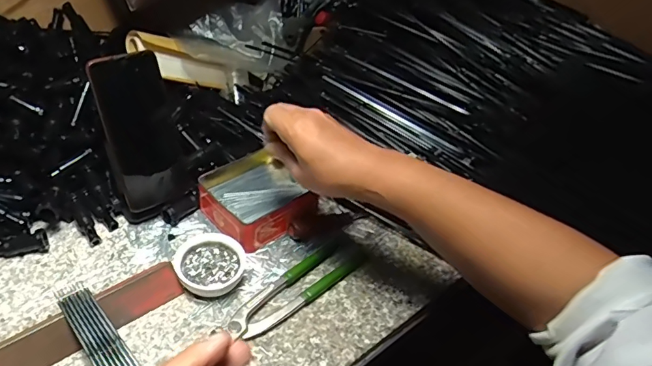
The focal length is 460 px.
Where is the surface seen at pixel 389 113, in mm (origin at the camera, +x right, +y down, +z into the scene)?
(78, -87, 625)

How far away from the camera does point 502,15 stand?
653mm

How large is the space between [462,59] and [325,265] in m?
0.312

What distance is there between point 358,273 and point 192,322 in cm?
18.8

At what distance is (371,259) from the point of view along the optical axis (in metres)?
0.536

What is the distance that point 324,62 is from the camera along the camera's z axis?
652mm

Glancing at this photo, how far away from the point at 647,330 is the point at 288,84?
18.88 inches

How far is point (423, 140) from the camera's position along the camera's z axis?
0.606 m

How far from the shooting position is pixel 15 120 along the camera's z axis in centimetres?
49.9

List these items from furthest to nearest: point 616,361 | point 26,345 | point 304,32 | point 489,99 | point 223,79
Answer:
point 304,32
point 223,79
point 489,99
point 26,345
point 616,361

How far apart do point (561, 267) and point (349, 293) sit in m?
0.201

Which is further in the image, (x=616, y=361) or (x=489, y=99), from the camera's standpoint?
(x=489, y=99)

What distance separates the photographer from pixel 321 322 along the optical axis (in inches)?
18.15

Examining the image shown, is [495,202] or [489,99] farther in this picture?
[489,99]

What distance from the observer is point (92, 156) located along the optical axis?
1.720 ft

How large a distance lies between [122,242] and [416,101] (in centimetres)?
40.3

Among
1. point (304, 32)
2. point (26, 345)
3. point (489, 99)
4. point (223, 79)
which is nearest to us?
point (26, 345)

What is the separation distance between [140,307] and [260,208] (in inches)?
7.11

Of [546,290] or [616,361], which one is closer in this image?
[616,361]

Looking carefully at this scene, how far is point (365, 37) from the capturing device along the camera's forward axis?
67.5 cm

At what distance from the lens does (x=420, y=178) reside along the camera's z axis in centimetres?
39.9

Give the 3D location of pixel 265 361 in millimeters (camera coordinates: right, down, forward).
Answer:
(-57, 167, 418)

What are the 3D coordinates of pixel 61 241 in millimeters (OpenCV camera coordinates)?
(-302, 67, 488)
